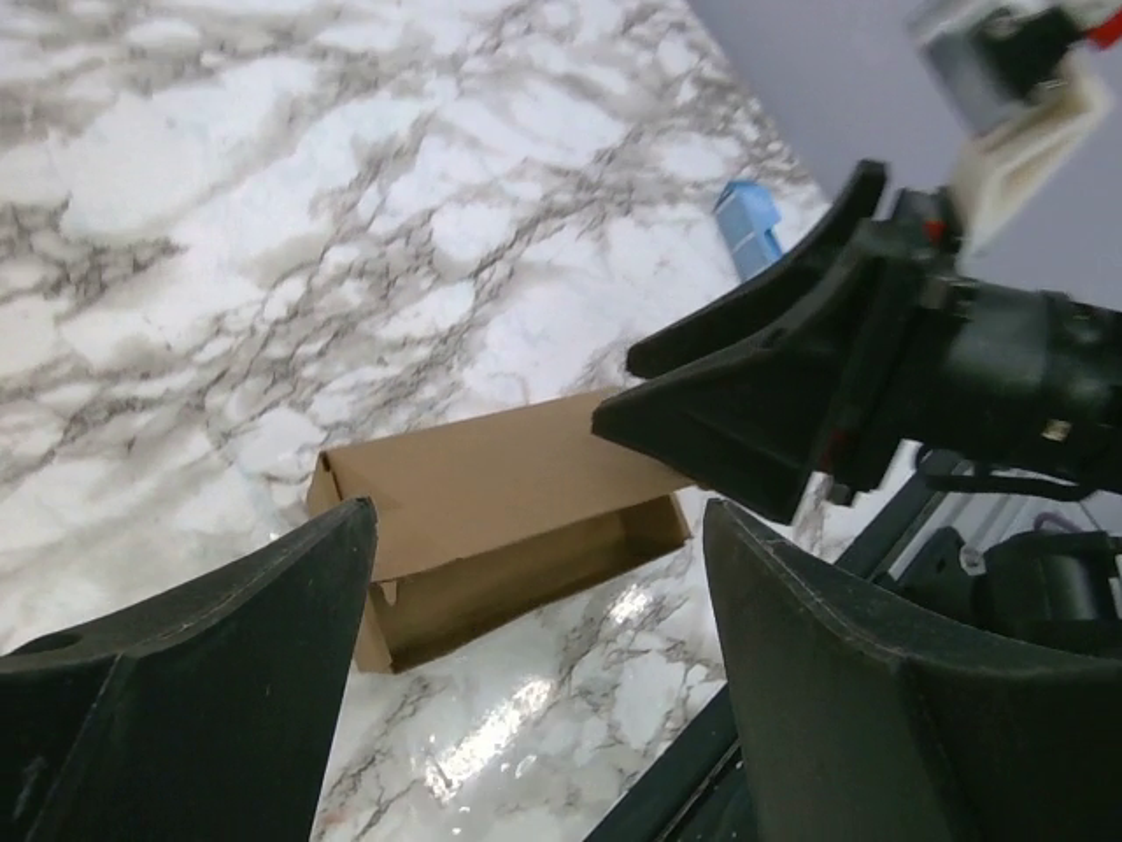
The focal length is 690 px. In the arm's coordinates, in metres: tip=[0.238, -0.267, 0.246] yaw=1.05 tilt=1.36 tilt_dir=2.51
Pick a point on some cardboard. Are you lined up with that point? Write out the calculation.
Cardboard: pixel (554, 518)
Where the gripper would land if lowered straight down: (341, 654)
Offset right in the picture: about 0.050 m
Offset up in the picture: about 0.036 m
Picture right, in the arm's axes = (cos(yaw), sin(yaw)) = (cos(1.05), sin(1.05)) = (0.498, 0.867)
Picture up, in the arm's axes = (-sin(yaw), cos(yaw)) = (-0.867, 0.498)
Move = offset right * picture right + offset up * picture up = 0.050 * (0.498, 0.867) + 0.036 * (-0.867, 0.498) = (-0.006, 0.061) m
Target = tip + move = (0.238, -0.267) + (-0.006, 0.061) = (0.232, -0.206) m
Distance to move = sqrt((-0.006)^2 + 0.061^2) = 0.061 m
Lined up (within 0.02 m)? 0.061 >= 0.02, so no
